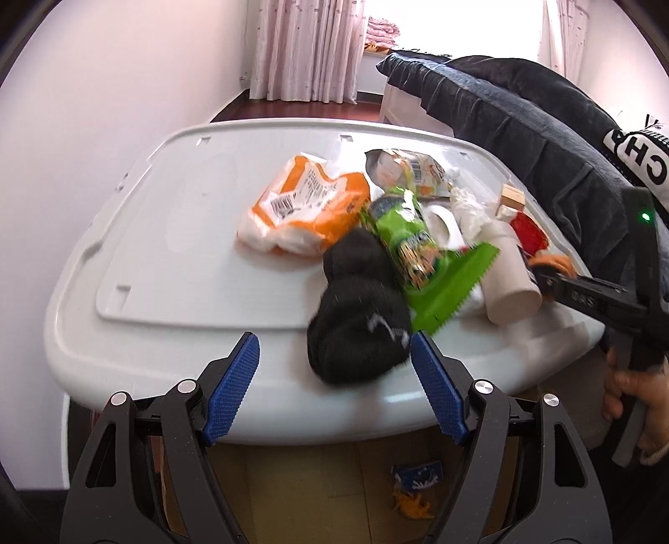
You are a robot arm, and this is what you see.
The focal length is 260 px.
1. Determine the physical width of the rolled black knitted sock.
48 mm
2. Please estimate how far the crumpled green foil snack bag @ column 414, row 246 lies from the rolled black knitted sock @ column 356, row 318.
60 mm
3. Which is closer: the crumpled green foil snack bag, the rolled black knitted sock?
the rolled black knitted sock
